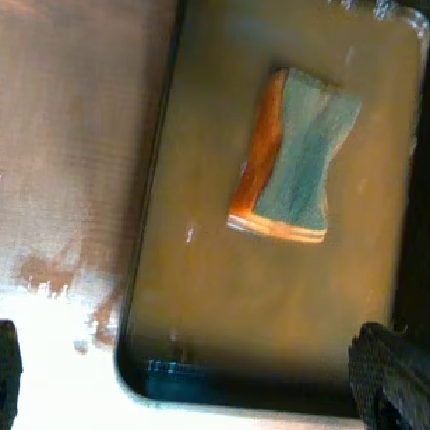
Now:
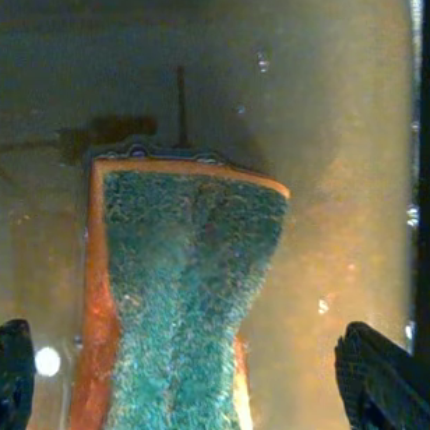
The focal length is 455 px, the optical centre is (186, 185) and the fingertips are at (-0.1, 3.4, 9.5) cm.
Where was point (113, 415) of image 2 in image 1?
[270, 183]
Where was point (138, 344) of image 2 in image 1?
[287, 153]
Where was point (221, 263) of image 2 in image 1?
[326, 129]
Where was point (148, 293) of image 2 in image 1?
[294, 132]
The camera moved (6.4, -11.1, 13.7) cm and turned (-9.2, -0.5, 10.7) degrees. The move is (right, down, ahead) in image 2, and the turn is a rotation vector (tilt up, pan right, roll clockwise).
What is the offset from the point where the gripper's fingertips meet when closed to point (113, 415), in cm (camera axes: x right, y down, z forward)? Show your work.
In image 1: (270, 183)
Lens distortion: small
Corrected for the turn = (270, 183) rotated by (9.2, 0.5, -10.7) degrees = (267, 93)
Disparity in y = 93 - 415 = -322 px
Pixels from centre = 93 - 185 = -92 px
Depth = (focal length * move down - pixels from centre * move ahead) / disparity = (455 * (-11.1) - (-92) * 13.7) / (-322) = (-5050.5 - (-1260.4)) / (-322) = -3790.1 / (-322) = 11.8 cm
Right of the camera = (x - centre x) * depth / focal length = (113 - 186) * 11.8 / 455 = -1.9 cm
Down from the camera = (y - centre y) * depth / focal length = (415 - 185) * 11.8 / 455 = 6.0 cm
Offset = (right, down, depth) - fingertips = (-1.9, 6.0, 11.8) - (-0.1, 3.4, 9.5) = (-1.8, 2.6, 2.3) cm
Between the fingers? no
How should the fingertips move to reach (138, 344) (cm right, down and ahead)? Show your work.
In image 1: (287, 153)
Lens distortion: small
Corrected for the turn = (287, 153) rotated by (9.2, 0.5, -10.7) degrees = (279, 59)
Disparity in y = 59 - 344 = -285 px
Pixels from centre = 59 - 185 = -126 px
Depth = (focal length * move down - pixels from centre * move ahead) / disparity = (455 * (-11.1) - (-126) * 13.7) / (-285) = (-5050.5 - (-1726.2)) / (-285) = -3324.3 / (-285) = 11.7 cm
Right of the camera = (x - centre x) * depth / focal length = (138 - 186) * 11.7 / 455 = -1.2 cm
Down from the camera = (y - centre y) * depth / focal length = (344 - 185) * 11.7 / 455 = 4.1 cm
Offset = (right, down, depth) - fingertips = (-1.2, 4.1, 11.7) - (-0.1, 3.4, 9.5) = (-1.1, 0.7, 2.2) cm
Between the fingers? no
